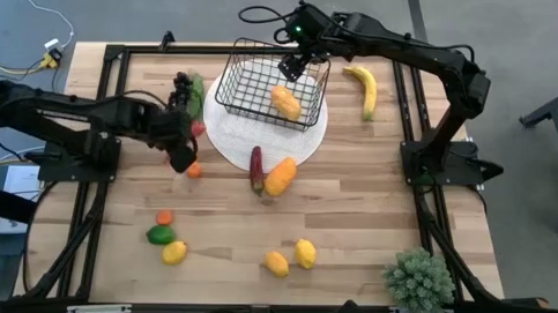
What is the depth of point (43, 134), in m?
0.796
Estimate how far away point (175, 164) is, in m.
0.856
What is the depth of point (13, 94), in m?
0.666
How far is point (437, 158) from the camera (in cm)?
90.5
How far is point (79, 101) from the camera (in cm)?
70.7
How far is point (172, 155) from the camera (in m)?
0.864
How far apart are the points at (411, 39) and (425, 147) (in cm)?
33.4
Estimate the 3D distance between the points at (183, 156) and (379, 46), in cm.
48.8
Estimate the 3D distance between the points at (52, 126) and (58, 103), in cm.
16.3
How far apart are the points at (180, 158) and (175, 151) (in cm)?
2.8
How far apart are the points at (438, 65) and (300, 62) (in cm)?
29.9
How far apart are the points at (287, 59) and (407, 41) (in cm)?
26.5
